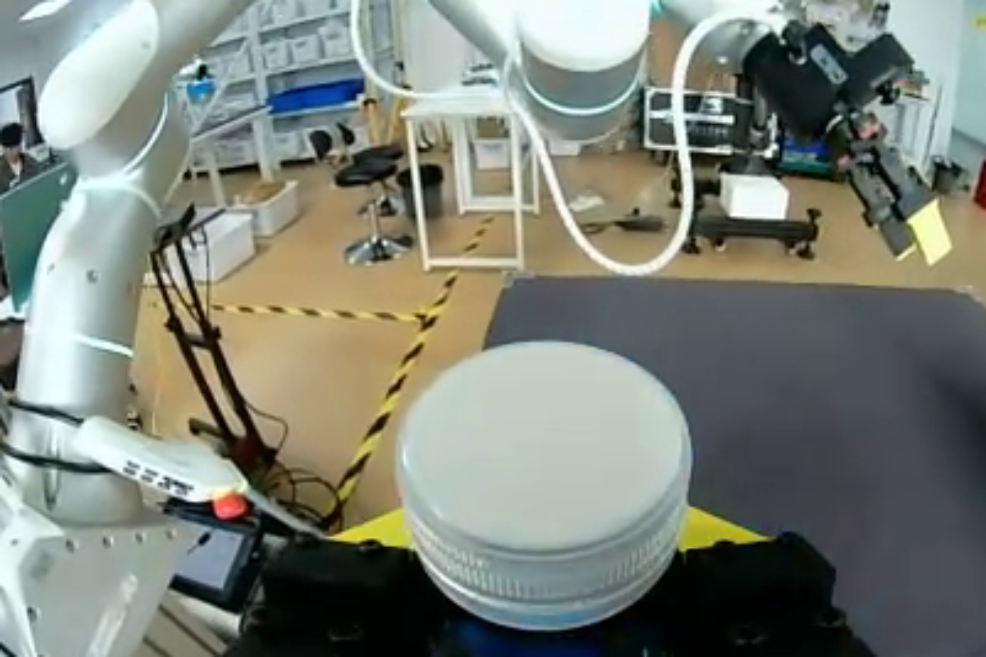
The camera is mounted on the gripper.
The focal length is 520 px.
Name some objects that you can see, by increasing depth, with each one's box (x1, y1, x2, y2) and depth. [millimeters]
- black tripod: [150, 204, 275, 482], 1208 mm
- white table: [403, 86, 538, 271], 1927 mm
- white box: [165, 209, 256, 283], 2215 mm
- white box: [720, 175, 789, 219], 2332 mm
- black stool: [334, 157, 411, 266], 2439 mm
- white box: [236, 182, 300, 239], 2638 mm
- white box: [472, 138, 511, 170], 3233 mm
- white box: [320, 27, 352, 59], 3399 mm
- white box: [290, 34, 322, 66], 3435 mm
- blue bin: [268, 79, 364, 113], 3547 mm

